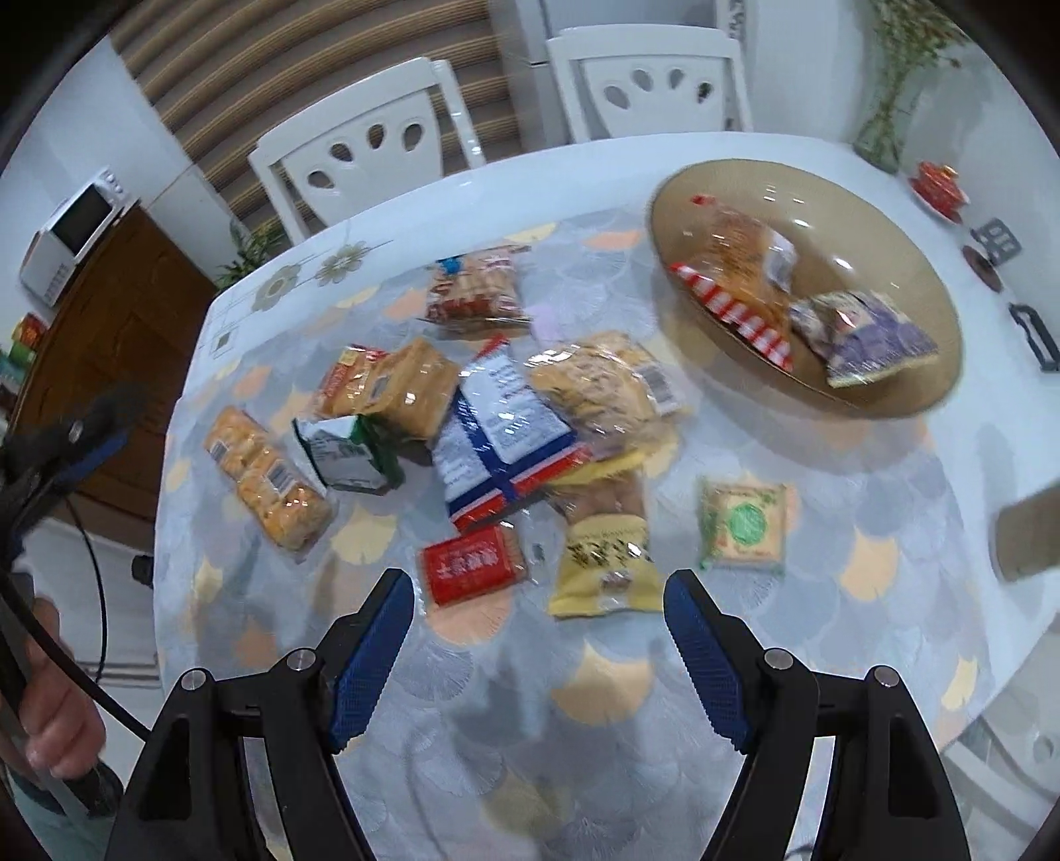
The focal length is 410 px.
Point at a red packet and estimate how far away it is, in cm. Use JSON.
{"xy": [476, 563], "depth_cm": 23.5}
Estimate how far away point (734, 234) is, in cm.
23.1
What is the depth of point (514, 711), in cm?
20.9
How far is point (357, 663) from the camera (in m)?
0.075
